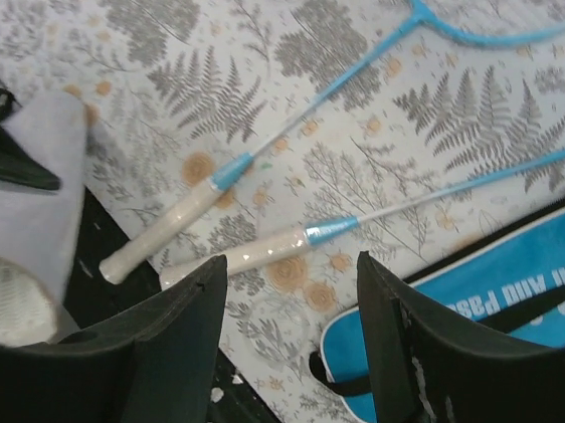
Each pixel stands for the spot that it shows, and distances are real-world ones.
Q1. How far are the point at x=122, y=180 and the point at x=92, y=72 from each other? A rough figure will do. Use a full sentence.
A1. The segment joining the point at x=122, y=180 and the point at x=92, y=72 has a length of 148mm.

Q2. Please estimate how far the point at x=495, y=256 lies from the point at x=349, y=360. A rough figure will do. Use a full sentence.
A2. The actual distance between the point at x=495, y=256 and the point at x=349, y=360 is close to 148mm.

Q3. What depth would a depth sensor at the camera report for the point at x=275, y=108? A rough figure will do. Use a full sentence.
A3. The camera sees the point at x=275, y=108 at a depth of 408mm.

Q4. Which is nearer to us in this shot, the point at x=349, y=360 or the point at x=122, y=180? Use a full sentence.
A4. Comparing the point at x=349, y=360 with the point at x=122, y=180, the nearer to the camera is the point at x=349, y=360.

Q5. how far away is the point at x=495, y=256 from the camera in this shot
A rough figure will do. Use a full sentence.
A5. Seen from the camera, the point at x=495, y=256 lies at a depth of 308mm.

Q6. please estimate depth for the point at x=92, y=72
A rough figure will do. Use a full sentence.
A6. The z-distance from the camera to the point at x=92, y=72 is 496mm.

